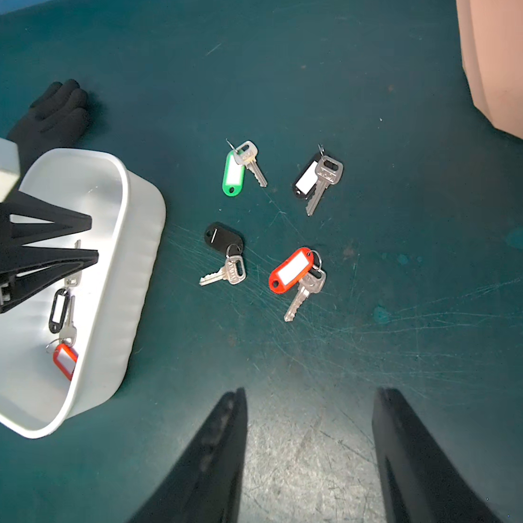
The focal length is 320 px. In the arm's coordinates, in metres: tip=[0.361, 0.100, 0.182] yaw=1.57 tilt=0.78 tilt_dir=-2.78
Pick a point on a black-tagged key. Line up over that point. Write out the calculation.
Black-tagged key: pixel (220, 237)
Where the gripper would land: (381, 361)
Gap right in the image ≈ -0.154 m
Gap up in the image ≈ 0.104 m
Image right, in the arm's axes = (cos(yaw), sin(yaw)) = (cos(1.57), sin(1.57)) = (0.001, 1.000)
Image up, in the arm's axes = (-sin(yaw), cos(yaw)) = (-1.000, 0.001)
Move = gap right * image right + gap up * image up = -0.154 * (0.001, 1.000) + 0.104 * (-1.000, 0.001) = (-0.104, -0.154) m
Goal = tip + move = (0.361, 0.100) + (-0.104, -0.154) = (0.257, -0.054) m
Length of the move = sqrt((-0.104)^2 + (-0.154)^2) = 0.186 m
Already lined up (within 0.02 m)? 0.186 >= 0.02, so no
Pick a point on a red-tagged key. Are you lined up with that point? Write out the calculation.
Red-tagged key: pixel (295, 267)
Where the gripper would land: (381, 361)
Gap right in the image ≈ -0.071 m
Gap up in the image ≈ 0.072 m
Image right, in the arm's axes = (cos(yaw), sin(yaw)) = (cos(1.57), sin(1.57)) = (0.001, 1.000)
Image up, in the arm's axes = (-sin(yaw), cos(yaw)) = (-1.000, 0.001)
Move = gap right * image right + gap up * image up = -0.071 * (0.001, 1.000) + 0.072 * (-1.000, 0.001) = (-0.072, -0.071) m
Goal = tip + move = (0.361, 0.100) + (-0.072, -0.071) = (0.289, 0.029) m
Length of the move = sqrt((-0.072)^2 + (-0.071)^2) = 0.101 m
Lined up (within 0.02 m)? 0.101 >= 0.02, so no
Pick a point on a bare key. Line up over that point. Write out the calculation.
Bare key: pixel (330, 169)
Where the gripper would land: (381, 361)
Gap right in the image ≈ -0.039 m
Gap up in the image ≈ 0.157 m
Image right, in the arm's axes = (cos(yaw), sin(yaw)) = (cos(1.57), sin(1.57)) = (0.001, 1.000)
Image up, in the arm's axes = (-sin(yaw), cos(yaw)) = (-1.000, 0.001)
Move = gap right * image right + gap up * image up = -0.039 * (0.001, 1.000) + 0.157 * (-1.000, 0.001) = (-0.157, -0.039) m
Goal = tip + move = (0.361, 0.100) + (-0.157, -0.039) = (0.204, 0.061) m
Length of the move = sqrt((-0.157)^2 + (-0.039)^2) = 0.162 m
Already lined up (within 0.02 m)? 0.162 >= 0.02, so no
